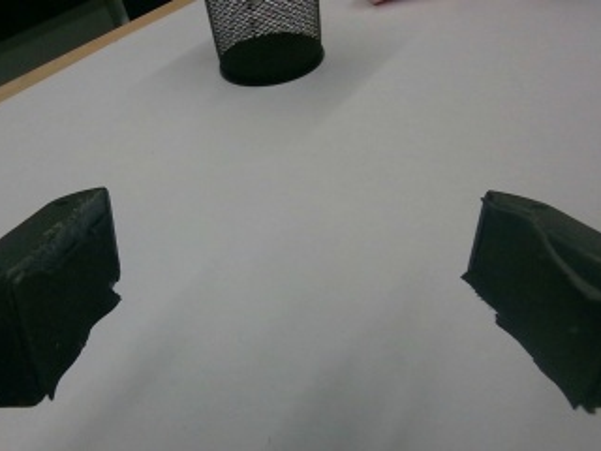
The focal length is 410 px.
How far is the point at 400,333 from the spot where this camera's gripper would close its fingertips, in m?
0.074

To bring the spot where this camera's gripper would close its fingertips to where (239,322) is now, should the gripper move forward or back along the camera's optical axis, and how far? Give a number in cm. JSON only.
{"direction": "forward", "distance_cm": 5.3}

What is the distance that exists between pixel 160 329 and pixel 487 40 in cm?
30.7

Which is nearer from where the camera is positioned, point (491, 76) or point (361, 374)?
point (361, 374)

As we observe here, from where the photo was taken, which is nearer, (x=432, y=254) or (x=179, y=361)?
(x=179, y=361)

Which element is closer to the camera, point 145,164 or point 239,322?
point 239,322

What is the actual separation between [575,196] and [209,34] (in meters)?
0.336

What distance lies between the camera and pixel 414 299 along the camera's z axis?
0.162m

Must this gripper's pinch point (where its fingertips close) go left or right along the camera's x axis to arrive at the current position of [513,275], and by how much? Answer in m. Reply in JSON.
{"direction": "right", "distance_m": 0.047}

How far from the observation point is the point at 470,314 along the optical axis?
0.508ft

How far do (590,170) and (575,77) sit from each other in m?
0.094

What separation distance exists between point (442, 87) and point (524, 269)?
221 millimetres

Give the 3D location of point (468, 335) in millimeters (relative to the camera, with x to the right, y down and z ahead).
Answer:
(59, 39, 149)

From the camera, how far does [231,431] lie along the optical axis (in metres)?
0.131

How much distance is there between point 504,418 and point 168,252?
0.147 m

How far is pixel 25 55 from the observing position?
57.40 inches

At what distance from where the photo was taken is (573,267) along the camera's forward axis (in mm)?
73

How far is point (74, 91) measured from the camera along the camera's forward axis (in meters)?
0.333

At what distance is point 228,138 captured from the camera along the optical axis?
0.257m

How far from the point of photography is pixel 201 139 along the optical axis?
0.849 ft

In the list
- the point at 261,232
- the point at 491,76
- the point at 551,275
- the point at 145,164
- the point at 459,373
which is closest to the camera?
the point at 551,275

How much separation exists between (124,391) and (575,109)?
27.0 centimetres

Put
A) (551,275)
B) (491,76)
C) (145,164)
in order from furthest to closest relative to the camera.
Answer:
(491,76)
(145,164)
(551,275)

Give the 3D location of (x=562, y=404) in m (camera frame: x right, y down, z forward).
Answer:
(0.079, 0.055, 0.130)

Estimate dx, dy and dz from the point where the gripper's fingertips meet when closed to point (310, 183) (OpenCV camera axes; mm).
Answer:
(9, -18, 110)

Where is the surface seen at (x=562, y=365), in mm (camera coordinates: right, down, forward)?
(46, 25, 75)

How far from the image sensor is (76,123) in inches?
11.57
